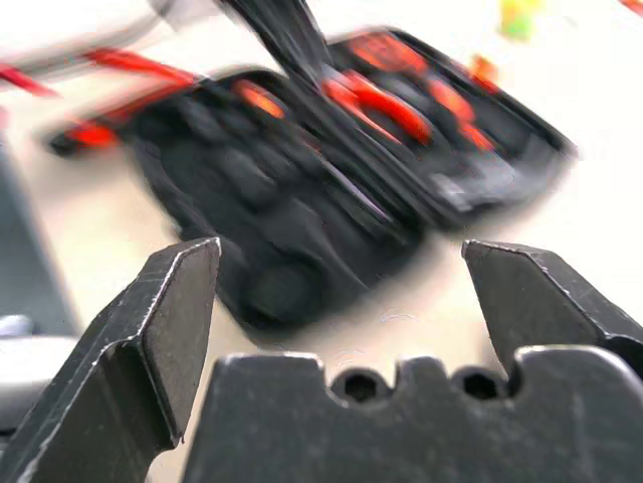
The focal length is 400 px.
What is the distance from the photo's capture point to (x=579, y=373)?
48 millimetres

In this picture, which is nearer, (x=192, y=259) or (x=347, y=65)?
(x=192, y=259)

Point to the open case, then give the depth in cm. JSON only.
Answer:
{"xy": [300, 201], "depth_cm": 26.7}

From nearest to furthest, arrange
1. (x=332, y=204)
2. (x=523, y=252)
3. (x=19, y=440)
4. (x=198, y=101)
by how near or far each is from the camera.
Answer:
(x=19, y=440)
(x=523, y=252)
(x=332, y=204)
(x=198, y=101)

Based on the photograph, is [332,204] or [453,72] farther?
[453,72]

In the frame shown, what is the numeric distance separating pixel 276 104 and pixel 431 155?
130 mm

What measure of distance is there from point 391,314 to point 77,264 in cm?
20.2

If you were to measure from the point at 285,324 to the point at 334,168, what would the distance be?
0.385ft

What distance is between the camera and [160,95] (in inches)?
13.28

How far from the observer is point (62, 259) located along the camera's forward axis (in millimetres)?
261

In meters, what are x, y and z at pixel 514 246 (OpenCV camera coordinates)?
(0.042, 0.002, 0.084)

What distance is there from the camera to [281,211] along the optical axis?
0.263 metres

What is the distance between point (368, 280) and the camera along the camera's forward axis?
0.776 feet

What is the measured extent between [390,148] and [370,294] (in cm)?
10.8

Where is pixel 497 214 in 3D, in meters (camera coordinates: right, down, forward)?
(0.116, -0.015, 0.258)

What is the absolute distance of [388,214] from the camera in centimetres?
25.7

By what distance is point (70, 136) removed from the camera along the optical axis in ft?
1.035

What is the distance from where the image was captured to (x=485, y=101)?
0.324 m
